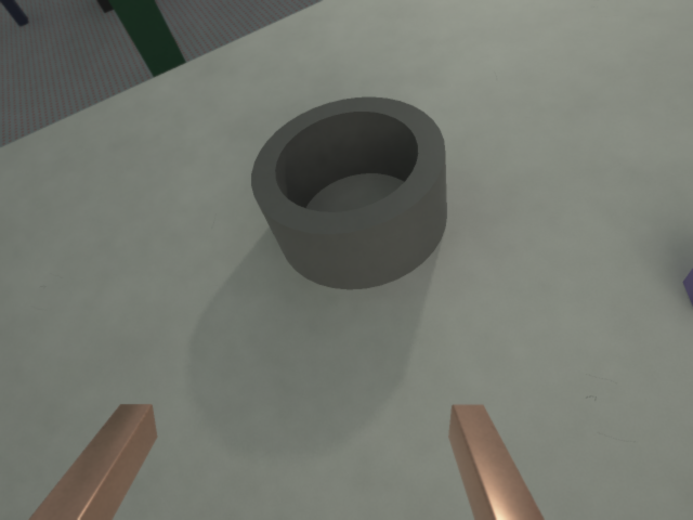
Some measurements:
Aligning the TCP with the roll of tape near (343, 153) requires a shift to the right.
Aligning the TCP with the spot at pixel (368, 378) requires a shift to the right.
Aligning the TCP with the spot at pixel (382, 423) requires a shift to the right.
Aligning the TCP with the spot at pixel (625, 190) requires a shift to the right.
